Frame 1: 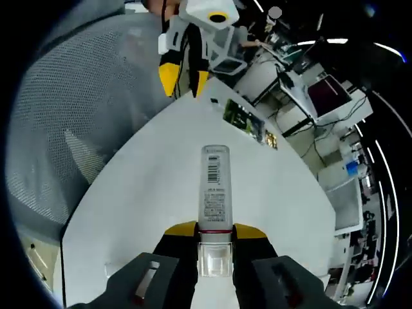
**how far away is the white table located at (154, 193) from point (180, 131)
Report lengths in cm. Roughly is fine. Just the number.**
14

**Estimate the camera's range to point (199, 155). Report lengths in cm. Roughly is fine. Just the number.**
28

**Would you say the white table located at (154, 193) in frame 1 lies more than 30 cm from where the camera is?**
no

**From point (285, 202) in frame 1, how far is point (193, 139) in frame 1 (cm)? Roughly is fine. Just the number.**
33

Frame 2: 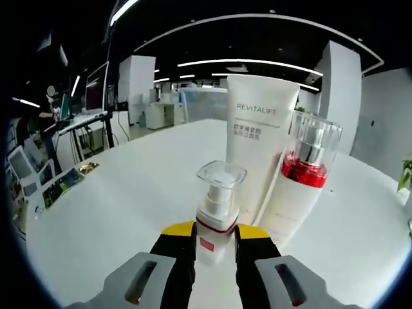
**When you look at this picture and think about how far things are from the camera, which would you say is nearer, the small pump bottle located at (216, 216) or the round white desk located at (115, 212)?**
small pump bottle

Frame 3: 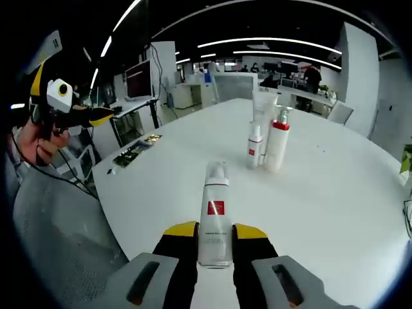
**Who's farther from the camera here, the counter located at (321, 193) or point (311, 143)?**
point (311, 143)

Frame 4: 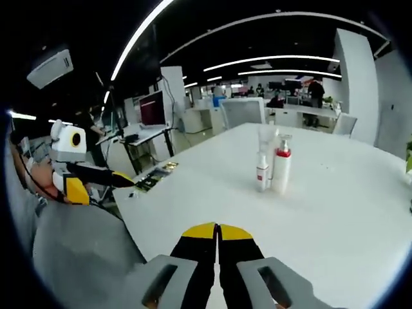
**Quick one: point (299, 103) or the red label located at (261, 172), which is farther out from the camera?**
point (299, 103)

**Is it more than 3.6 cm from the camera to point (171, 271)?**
yes

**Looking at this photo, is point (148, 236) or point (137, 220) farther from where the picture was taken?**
point (137, 220)

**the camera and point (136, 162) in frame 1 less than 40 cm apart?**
yes

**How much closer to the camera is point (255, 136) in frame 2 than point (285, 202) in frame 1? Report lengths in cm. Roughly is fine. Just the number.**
27

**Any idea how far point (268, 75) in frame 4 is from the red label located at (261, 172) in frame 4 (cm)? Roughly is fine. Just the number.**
593

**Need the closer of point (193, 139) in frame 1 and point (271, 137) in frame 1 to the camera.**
point (193, 139) in frame 1

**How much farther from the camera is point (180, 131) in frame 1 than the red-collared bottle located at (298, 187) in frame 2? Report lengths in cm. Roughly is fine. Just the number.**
20

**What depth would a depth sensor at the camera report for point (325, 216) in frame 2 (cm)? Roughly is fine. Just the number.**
19

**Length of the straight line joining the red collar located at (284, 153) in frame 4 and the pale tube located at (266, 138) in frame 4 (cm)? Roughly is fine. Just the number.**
6

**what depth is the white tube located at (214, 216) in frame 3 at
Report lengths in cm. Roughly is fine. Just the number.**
11

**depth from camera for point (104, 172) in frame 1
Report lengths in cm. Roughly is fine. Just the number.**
18

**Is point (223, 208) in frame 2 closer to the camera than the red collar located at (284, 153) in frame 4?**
yes

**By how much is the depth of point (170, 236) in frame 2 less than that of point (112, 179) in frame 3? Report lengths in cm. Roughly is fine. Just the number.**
25

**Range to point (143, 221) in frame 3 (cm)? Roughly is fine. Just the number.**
23

